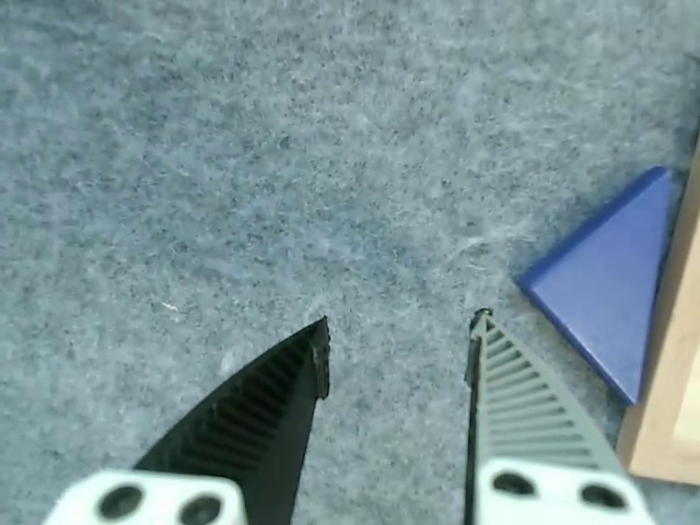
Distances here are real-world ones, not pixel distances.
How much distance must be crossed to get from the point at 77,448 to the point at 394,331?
10.7 centimetres

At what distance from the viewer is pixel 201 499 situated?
72 mm

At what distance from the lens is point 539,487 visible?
0.07m

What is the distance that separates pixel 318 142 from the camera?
0.445 ft

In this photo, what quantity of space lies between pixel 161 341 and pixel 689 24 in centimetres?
16.8

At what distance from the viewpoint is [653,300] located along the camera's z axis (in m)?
0.13

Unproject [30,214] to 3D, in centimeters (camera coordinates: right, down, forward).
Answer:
(-9.2, -1.4, 14.3)

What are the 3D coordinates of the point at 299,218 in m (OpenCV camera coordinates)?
(-0.014, -0.013, 0.139)

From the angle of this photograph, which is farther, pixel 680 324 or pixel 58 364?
pixel 58 364

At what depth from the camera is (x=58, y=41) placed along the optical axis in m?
0.13

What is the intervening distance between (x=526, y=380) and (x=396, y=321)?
50mm

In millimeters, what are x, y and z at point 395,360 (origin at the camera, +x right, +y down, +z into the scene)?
(14, 29, 146)

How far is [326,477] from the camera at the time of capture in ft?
0.50

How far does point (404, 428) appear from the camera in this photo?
0.15 meters

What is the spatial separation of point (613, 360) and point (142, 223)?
13.6 centimetres

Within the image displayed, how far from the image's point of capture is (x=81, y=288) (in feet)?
0.48

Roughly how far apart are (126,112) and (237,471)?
0.337 ft

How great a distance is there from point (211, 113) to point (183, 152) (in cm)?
1.4

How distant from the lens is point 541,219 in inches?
5.37
